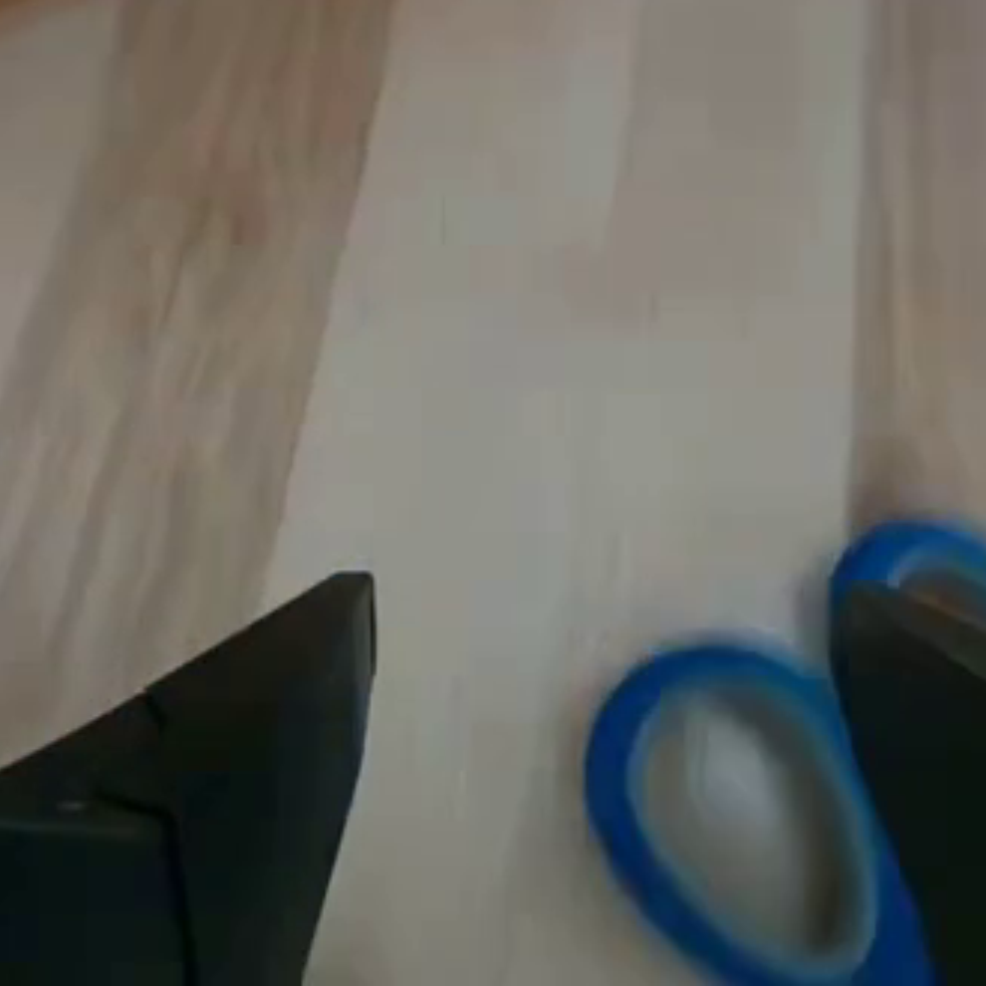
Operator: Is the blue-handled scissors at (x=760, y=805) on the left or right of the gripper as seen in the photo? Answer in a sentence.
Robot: The answer is right.
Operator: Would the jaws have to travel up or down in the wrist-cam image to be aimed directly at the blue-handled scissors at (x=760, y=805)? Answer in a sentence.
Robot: It has to go down to point at the blue-handled scissors at (x=760, y=805).
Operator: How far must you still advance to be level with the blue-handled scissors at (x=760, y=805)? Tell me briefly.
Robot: Looks like 1.9 cm.
